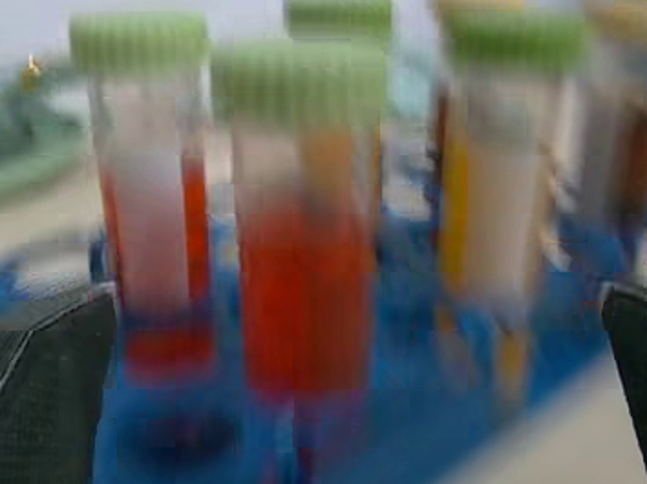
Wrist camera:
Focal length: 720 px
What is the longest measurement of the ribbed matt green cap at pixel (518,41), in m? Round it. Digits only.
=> 0.03
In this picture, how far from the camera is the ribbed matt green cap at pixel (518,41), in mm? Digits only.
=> 178
